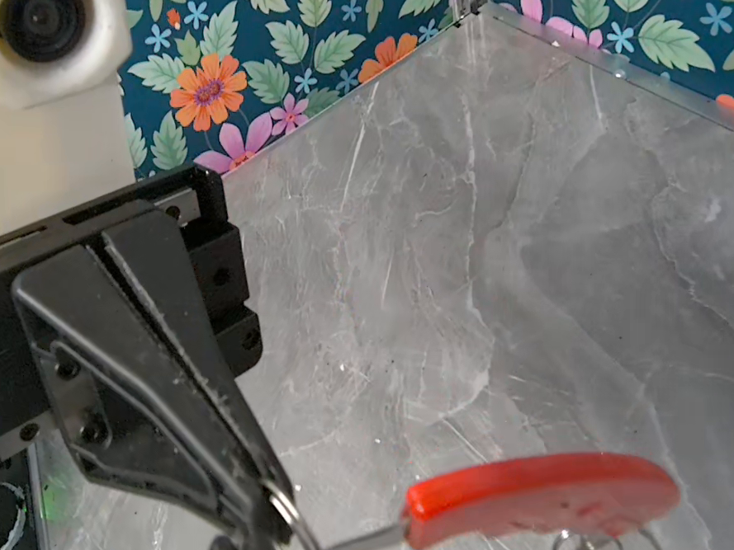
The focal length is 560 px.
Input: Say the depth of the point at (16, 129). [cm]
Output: Around 12.3 centimeters.
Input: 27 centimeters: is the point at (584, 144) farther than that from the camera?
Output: yep
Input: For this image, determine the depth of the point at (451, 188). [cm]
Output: About 60.1 centimeters from the camera.
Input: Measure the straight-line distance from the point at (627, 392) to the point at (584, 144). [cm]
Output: Best guess: 24.5 centimeters.
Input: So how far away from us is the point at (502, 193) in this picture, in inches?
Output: The depth is 23.0 inches.
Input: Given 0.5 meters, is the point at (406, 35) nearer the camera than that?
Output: nope
